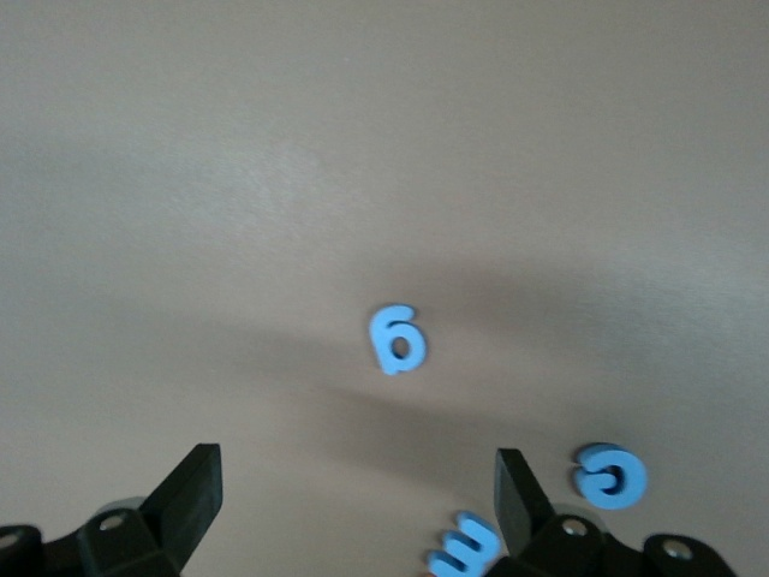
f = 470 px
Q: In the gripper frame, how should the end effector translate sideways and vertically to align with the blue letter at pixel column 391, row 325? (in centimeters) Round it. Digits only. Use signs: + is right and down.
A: +1, -4
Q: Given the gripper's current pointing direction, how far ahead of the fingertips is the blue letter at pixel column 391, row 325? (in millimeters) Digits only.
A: 76
